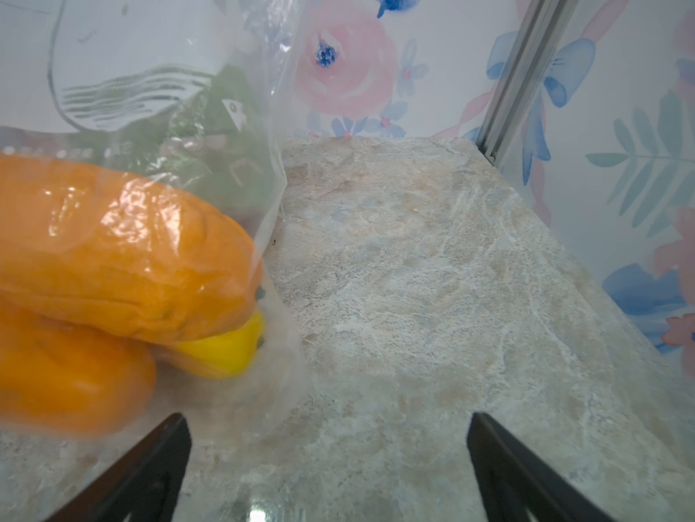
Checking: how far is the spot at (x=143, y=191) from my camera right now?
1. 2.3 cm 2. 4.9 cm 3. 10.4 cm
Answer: 3.
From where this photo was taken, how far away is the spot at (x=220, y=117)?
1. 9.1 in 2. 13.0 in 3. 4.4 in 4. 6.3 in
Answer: 3.
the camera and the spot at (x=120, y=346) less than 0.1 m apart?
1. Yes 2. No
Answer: 2.
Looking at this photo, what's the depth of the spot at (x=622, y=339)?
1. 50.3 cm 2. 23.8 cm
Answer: 2.
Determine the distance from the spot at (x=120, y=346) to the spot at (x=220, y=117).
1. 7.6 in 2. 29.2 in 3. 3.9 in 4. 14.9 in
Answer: 3.
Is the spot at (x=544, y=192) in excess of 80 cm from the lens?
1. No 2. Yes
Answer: 1.
